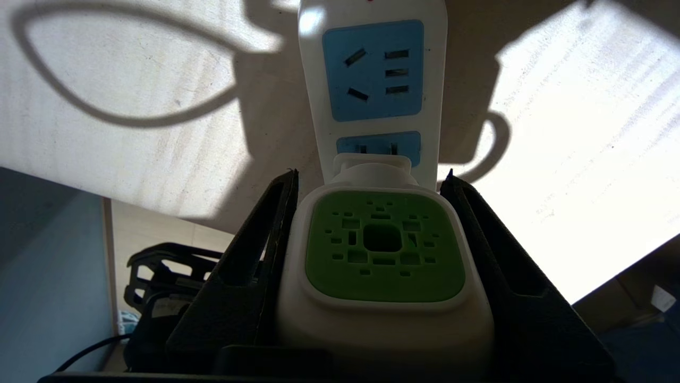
Given the spot at pixel column 13, row 291 and the spot at pixel column 439, row 317, return the one farther from the camera.
Answer:
spot at pixel column 13, row 291
So which is further, the spot at pixel column 557, row 78 or the spot at pixel column 487, row 241?
Answer:
spot at pixel column 557, row 78
Depth reading at the spot at pixel column 65, row 304? I need it in centimeters.
Answer:
112.0
How far from the spot at pixel column 13, row 291 is the spot at pixel column 65, row 304? I need it in centimeters.
Answer:
28.4
Range to the spot at pixel column 538, row 251? I need it in centimeters.
Answer:
22.2
What is the depth value of the spot at pixel column 646, row 177? I need it in centimeters.
Answer:
18.4
